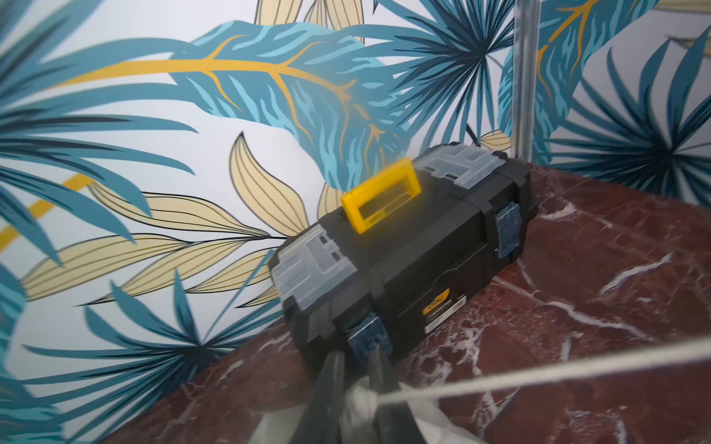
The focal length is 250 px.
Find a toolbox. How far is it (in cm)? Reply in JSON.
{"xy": [379, 272], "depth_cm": 30.3}
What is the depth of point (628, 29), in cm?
43.1
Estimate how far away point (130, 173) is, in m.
0.343
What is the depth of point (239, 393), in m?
0.439
